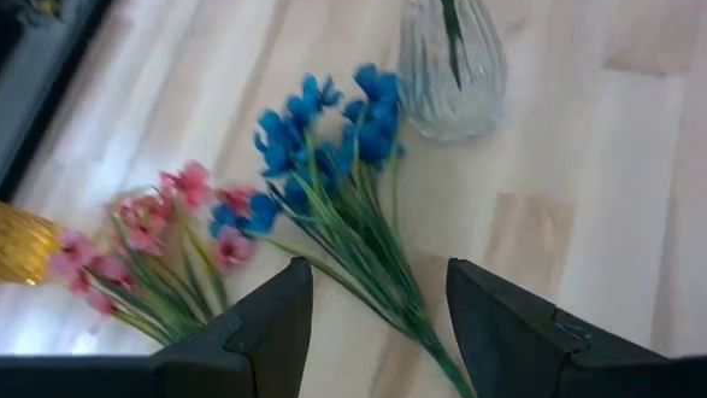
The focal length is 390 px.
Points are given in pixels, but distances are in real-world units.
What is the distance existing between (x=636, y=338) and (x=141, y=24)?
0.504m

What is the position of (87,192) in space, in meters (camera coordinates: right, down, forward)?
(-0.252, -0.006, 0.361)

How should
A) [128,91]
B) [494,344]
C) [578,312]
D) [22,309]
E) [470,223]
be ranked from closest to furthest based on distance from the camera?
[494,344] < [578,312] < [470,223] < [22,309] < [128,91]

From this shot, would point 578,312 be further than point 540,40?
No

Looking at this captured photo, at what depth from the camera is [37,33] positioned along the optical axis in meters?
2.121

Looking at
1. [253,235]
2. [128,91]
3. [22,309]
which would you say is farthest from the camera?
[128,91]

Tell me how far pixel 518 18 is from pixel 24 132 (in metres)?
0.478

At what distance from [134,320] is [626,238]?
31.8 centimetres

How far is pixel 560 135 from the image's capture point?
0.803 ft

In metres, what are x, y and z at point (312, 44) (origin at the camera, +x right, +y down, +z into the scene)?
(-0.035, -0.131, 0.332)

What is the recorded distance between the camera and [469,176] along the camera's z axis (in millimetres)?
254

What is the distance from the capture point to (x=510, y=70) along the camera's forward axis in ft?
0.882

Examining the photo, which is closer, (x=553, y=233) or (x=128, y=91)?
(x=553, y=233)

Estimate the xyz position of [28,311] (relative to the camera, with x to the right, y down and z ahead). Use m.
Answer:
(-0.290, 0.100, 0.336)

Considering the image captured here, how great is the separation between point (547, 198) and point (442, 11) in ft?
0.407

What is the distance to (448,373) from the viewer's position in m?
0.217

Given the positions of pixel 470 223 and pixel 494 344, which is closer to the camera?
pixel 494 344

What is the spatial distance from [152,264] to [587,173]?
0.950ft

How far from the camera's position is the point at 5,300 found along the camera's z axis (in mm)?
348

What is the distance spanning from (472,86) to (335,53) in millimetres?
134

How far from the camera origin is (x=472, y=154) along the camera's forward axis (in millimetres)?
258

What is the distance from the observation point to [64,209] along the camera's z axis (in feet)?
1.189

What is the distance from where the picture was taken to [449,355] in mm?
224
